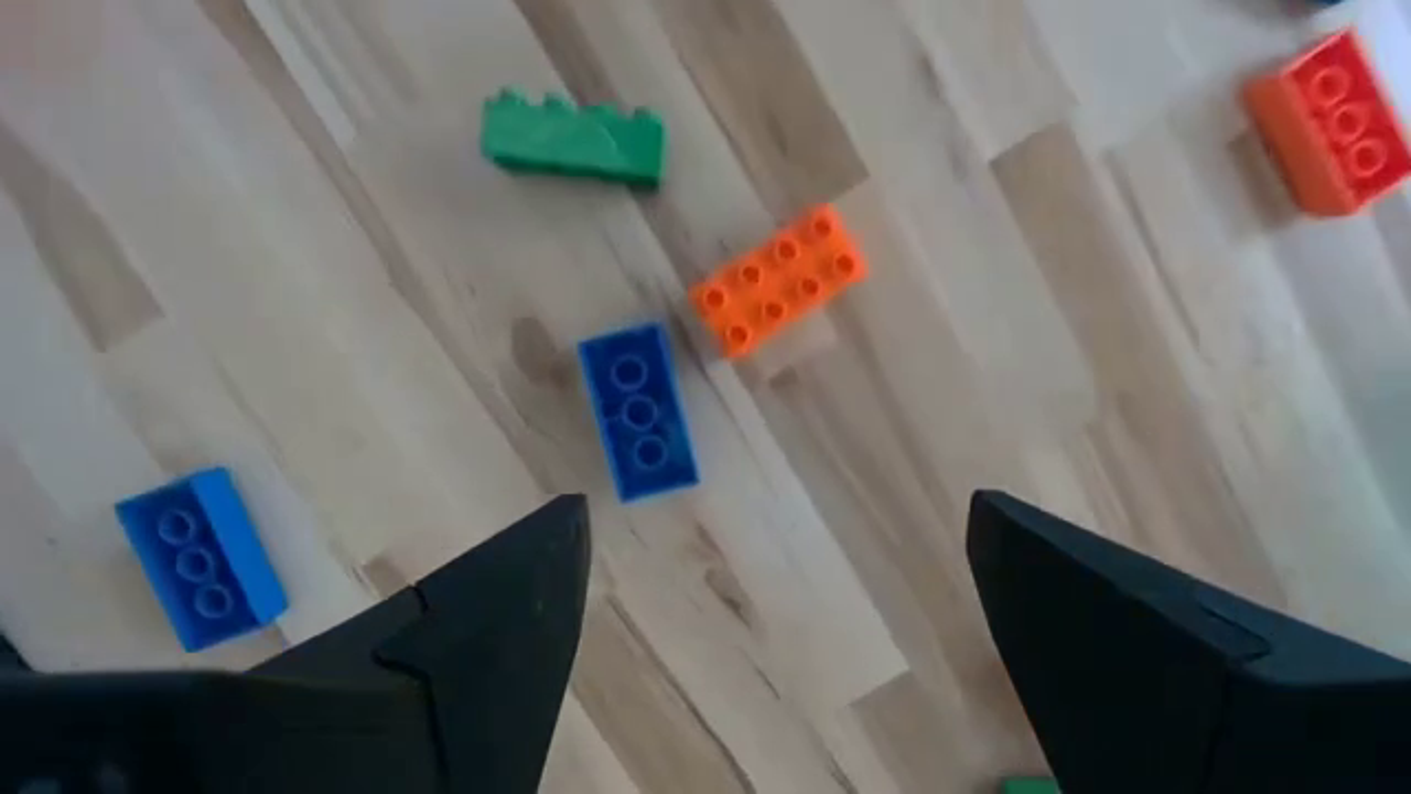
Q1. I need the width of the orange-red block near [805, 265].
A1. 1.2 inches.

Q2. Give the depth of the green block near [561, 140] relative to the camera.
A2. 10.2 inches.

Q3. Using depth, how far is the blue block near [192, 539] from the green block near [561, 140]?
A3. 8.1 inches.

